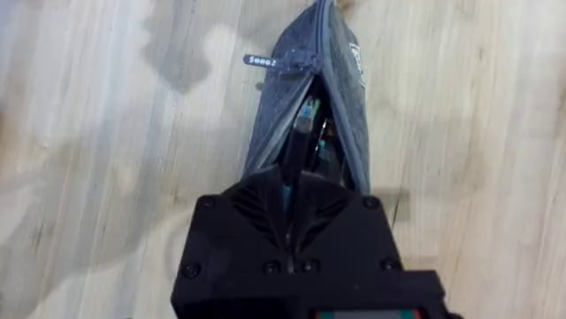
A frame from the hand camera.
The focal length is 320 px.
**Question:** Determine whether point (x=133, y=272) is located at a distance greater than 20 centimetres from the camera. Yes or no?
**Answer:** yes

**Question:** Determine whether point (x=174, y=105) is located at a distance greater than 20 centimetres from the camera. Yes or no?
**Answer:** yes

**Question:** Determine whether point (x=114, y=250) is located at a distance greater than 50 centimetres from the camera. Yes or no?
**Answer:** no

**Question:** Determine whether point (x=190, y=118) is located at a distance greater than 50 centimetres from the camera. Yes or no?
**Answer:** no

